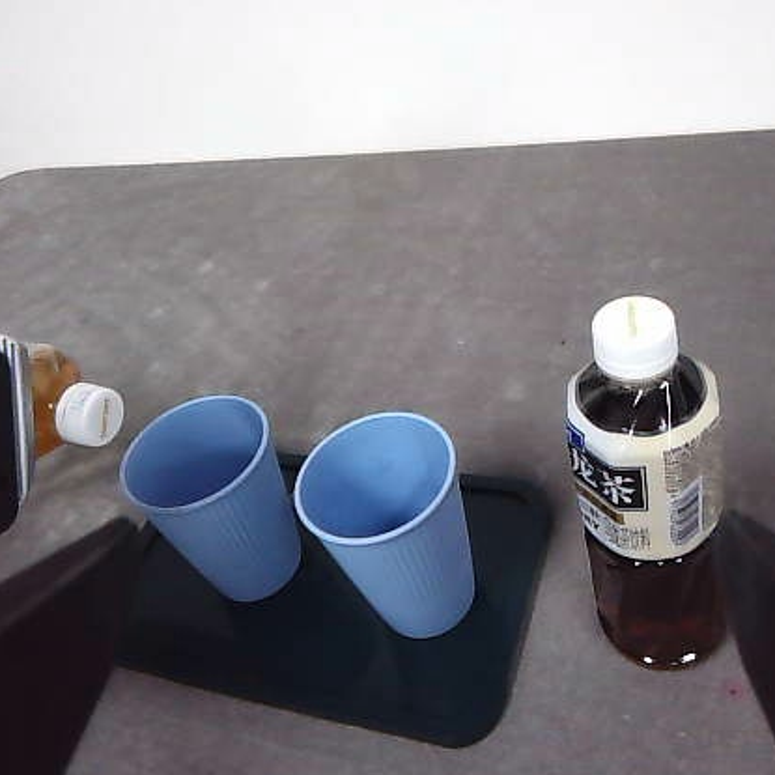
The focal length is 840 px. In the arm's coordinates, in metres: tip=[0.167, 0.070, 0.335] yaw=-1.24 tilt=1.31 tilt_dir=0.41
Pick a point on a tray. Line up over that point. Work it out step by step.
Tray: pixel (497, 650)
Spot straight below the gripper: below the picture
Gap right in the picture: about -0.047 m
Gap up in the picture: about 0.176 m
Picture right, in the arm's axes = (cos(yaw), sin(yaw)) = (cos(-1.24), sin(-1.24)) = (0.325, -0.946)
Picture up, in the arm's axes = (-sin(yaw), cos(yaw)) = (0.946, 0.325)
Move = gap right * picture right + gap up * picture up = -0.047 * (0.325, -0.946) + 0.176 * (0.946, 0.325) = (0.151, 0.102) m
New position = tip + move = (0.167, 0.070) + (0.151, 0.102) = (0.318, 0.172) m
Length of the move = sqrt(0.151^2 + 0.102^2) = 0.182 m
Lined up to begin with (within 0.02 m)? 0.182 >= 0.02, so no
